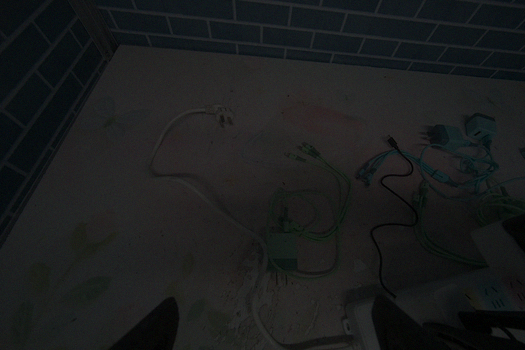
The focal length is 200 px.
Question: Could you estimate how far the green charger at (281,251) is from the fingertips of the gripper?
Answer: 16.8 cm.

